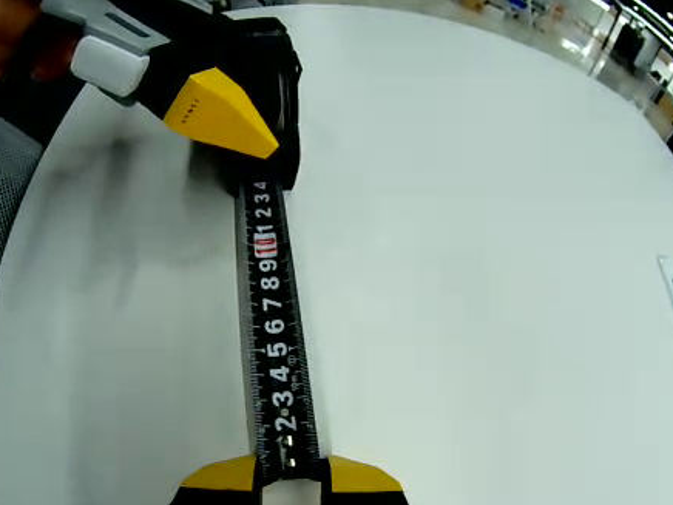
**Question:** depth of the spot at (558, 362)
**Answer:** 6.0 in

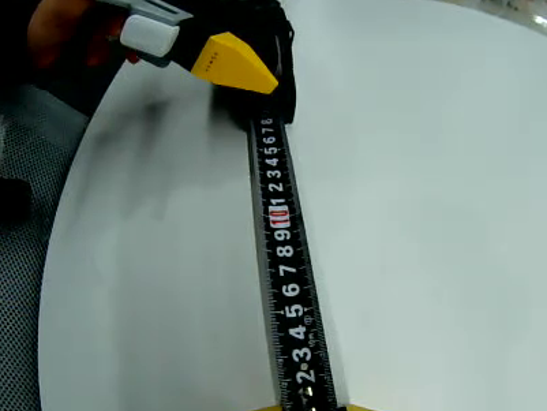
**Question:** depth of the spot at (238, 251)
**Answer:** 6.2 in

